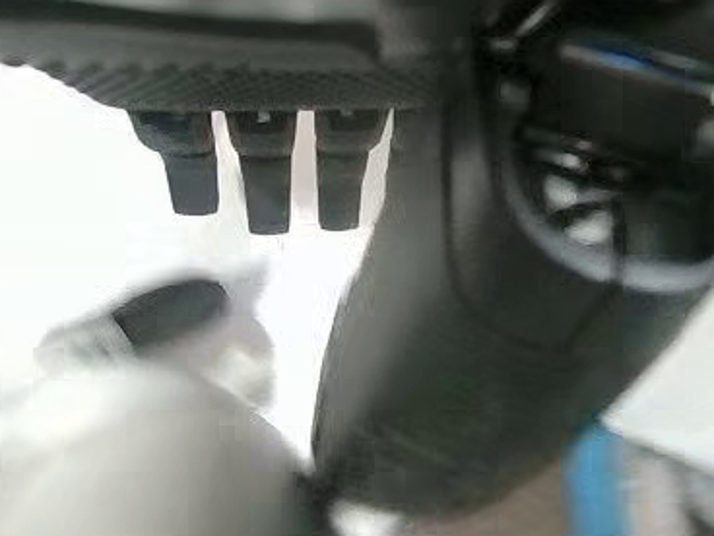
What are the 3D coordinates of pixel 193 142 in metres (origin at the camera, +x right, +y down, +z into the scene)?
(-0.034, -0.026, 0.121)

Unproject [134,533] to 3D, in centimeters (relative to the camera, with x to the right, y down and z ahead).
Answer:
(-4.3, 5.1, 11.2)

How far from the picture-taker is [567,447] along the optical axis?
0.072m

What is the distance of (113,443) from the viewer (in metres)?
0.133

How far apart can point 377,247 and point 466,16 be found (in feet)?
0.088

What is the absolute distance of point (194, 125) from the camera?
0.376 feet

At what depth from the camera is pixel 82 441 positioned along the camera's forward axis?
132 mm

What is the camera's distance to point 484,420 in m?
0.070

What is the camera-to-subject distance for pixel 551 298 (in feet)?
0.167

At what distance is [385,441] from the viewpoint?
0.084m

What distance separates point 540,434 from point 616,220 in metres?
0.028

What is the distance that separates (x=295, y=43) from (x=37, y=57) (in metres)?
0.031

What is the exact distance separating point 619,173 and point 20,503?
125mm

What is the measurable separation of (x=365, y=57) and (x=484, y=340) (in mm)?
31

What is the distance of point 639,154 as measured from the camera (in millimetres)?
54

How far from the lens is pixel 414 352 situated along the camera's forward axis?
0.219 feet

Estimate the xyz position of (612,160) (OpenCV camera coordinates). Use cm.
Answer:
(2.3, -1.0, 5.4)
